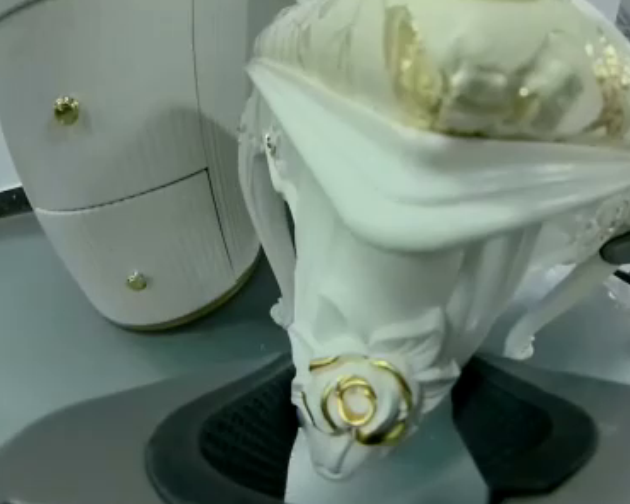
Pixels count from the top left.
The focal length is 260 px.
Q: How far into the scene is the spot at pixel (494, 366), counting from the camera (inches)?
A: 2.7 inches
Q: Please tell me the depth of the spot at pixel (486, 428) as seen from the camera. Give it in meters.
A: 0.065 meters
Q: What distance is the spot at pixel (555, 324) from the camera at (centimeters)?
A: 40.5 centimeters
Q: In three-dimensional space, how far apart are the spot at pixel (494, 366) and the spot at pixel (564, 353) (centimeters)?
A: 55.7 centimeters
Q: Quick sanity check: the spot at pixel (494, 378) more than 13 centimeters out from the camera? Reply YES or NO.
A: NO
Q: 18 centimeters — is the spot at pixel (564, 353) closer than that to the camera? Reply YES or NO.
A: NO
